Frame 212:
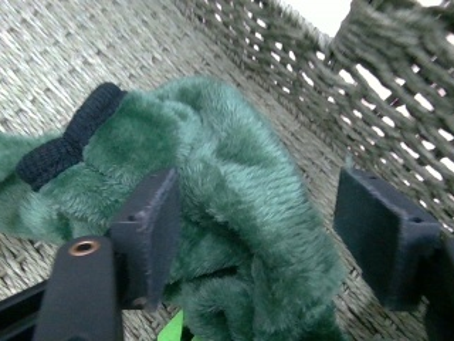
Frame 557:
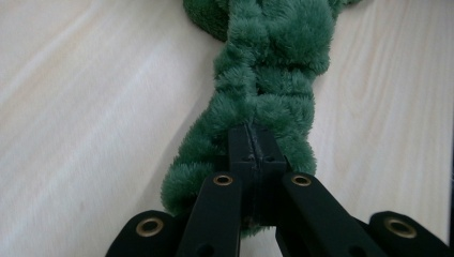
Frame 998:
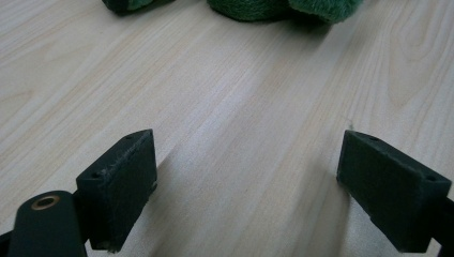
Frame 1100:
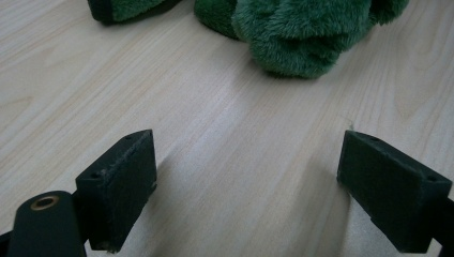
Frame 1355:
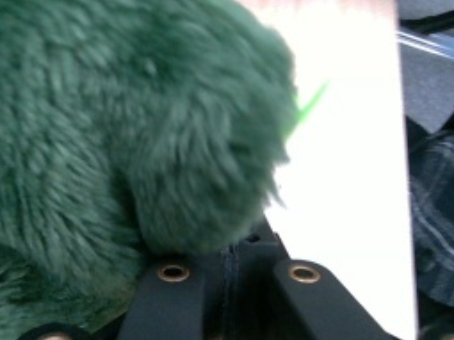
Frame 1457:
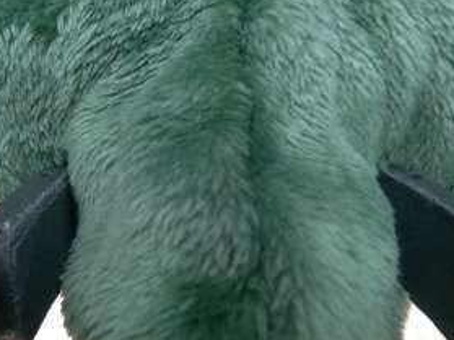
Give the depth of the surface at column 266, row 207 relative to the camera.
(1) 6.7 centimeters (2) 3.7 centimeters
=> 1
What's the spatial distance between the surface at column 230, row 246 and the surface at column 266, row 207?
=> 1.0 centimeters
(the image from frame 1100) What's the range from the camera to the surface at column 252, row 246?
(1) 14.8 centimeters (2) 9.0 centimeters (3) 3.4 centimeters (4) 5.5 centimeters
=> 2
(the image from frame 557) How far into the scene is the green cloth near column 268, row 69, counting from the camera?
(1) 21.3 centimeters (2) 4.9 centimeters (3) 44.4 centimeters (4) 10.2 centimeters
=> 4
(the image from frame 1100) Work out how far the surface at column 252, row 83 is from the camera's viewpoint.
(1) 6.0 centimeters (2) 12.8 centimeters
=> 2
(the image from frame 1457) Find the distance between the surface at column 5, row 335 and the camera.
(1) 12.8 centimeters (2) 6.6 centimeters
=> 2
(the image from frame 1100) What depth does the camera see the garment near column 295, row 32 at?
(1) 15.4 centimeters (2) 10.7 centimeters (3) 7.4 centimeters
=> 2
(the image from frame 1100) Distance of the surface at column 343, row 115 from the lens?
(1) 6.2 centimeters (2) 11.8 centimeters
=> 2
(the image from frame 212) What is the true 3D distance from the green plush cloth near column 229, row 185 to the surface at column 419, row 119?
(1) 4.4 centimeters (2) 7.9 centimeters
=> 2
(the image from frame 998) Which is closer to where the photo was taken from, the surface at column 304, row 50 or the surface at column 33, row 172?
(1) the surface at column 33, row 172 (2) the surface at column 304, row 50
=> 1
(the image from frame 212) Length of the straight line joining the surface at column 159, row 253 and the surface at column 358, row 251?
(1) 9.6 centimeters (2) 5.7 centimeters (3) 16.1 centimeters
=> 2
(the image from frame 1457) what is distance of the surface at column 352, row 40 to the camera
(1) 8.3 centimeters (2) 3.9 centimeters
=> 1
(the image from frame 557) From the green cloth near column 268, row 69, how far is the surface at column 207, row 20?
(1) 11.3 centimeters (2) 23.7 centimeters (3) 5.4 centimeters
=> 3
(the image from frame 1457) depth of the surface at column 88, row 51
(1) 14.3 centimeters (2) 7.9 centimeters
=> 2
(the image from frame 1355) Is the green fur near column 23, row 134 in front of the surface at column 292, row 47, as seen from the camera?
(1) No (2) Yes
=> 2
